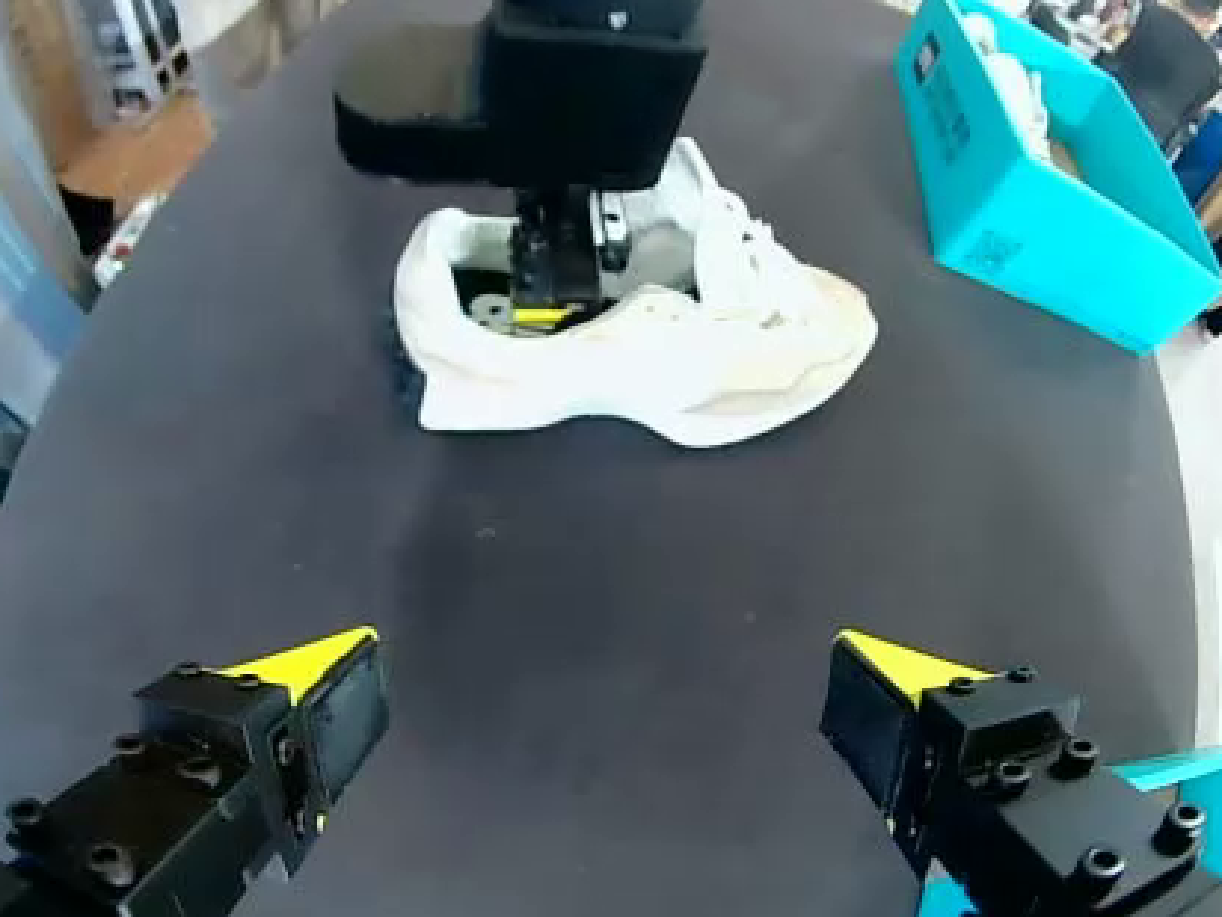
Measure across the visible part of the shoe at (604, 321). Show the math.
Real size ≈ 21.1 cm
Opposite edges: (425, 375), (797, 264)
Size in pixels = √((797 - 425)² + (375 - 264)²) = 388 px
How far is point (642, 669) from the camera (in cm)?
31.0
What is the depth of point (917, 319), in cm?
44.4
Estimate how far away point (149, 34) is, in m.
1.300
